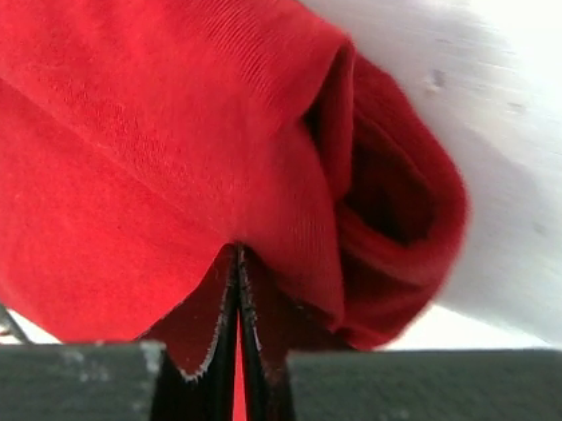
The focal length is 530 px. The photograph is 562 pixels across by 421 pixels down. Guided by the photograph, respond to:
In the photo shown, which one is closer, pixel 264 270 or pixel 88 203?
pixel 264 270

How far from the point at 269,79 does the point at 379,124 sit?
0.025m

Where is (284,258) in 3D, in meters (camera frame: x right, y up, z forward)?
(0.001, -0.010, 0.117)

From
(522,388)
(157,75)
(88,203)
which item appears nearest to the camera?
(522,388)

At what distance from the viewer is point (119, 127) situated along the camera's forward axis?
0.122 metres

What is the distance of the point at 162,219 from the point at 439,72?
8.8cm

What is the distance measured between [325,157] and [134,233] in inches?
3.07

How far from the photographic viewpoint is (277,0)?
0.097 meters

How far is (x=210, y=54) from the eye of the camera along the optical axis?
100 millimetres

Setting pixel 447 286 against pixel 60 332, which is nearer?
pixel 447 286

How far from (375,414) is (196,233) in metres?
0.118

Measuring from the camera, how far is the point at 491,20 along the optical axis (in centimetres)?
8.6

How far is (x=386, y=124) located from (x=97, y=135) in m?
0.070

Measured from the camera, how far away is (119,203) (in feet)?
0.517

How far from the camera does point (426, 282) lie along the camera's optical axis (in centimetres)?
11.8

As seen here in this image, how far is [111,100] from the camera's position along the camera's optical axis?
11.9 centimetres

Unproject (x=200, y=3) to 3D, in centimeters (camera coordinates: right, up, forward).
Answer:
(-1.6, 4.0, 9.9)

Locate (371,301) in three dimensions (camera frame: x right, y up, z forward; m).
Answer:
(0.021, -0.021, 0.124)

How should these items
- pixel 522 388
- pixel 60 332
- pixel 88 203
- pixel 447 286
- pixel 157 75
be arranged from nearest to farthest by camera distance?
1. pixel 522 388
2. pixel 157 75
3. pixel 447 286
4. pixel 88 203
5. pixel 60 332

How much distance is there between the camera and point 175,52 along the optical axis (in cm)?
10.4

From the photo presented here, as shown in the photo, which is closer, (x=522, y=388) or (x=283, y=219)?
(x=522, y=388)

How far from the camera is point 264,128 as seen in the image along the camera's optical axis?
0.102 m
